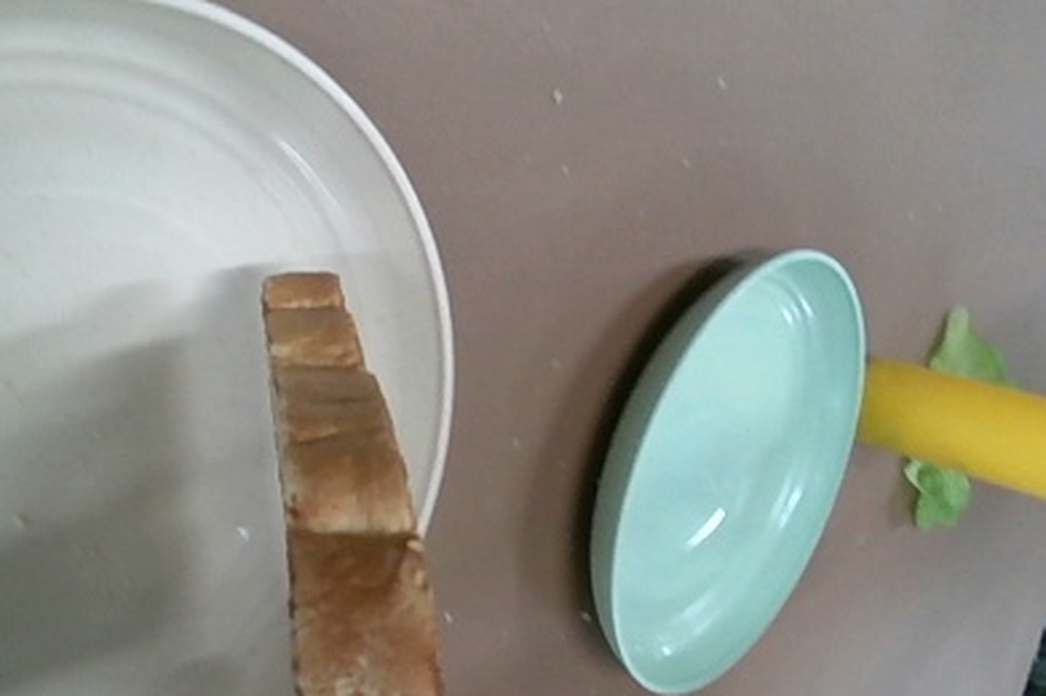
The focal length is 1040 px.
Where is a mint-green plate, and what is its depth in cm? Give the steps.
Pixel: (731, 443)
Edge pixels: (645, 685), (802, 252)
Apparent size = √((802 - 645)² + (685 - 252)²) = 461 px
Physical size ≈ 19.5 cm
Distance from the camera = focal length · physical size / apparent size = 1040 · 19.5 / 461 = 44.0 cm
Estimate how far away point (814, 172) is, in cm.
46.8
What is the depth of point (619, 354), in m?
0.395
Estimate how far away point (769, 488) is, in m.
0.514
